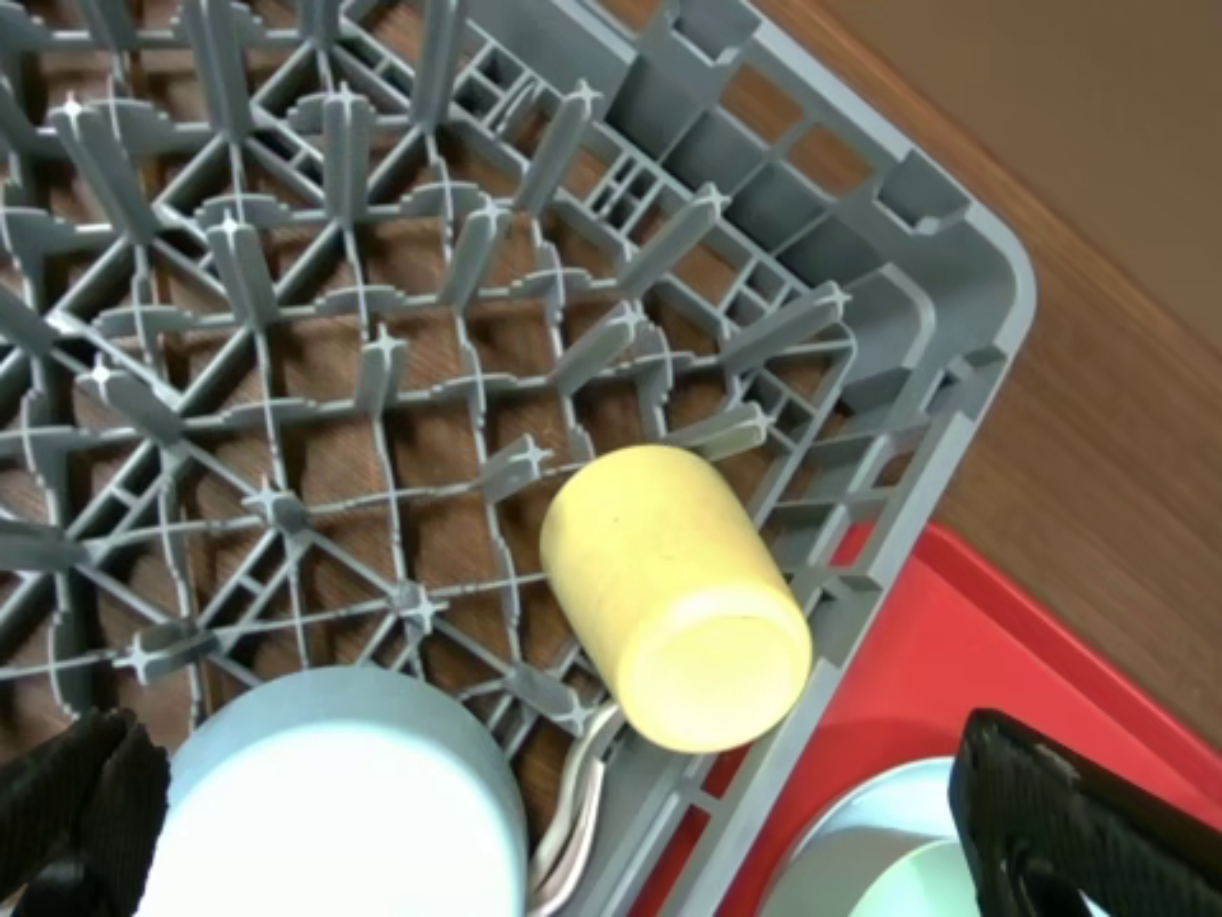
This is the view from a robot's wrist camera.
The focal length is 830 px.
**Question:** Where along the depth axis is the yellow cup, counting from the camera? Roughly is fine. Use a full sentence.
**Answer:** In camera coordinates, the yellow cup has a depth of 0.23 meters.

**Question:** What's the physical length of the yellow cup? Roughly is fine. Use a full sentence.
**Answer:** At full length, the yellow cup measures close to 0.10 meters.

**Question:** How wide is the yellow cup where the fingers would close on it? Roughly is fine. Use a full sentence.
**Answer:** The yellow cup is roughly 0.06 meters across.

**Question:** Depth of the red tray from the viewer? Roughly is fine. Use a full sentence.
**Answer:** From the lens, the red tray is about 0.37 meters away.

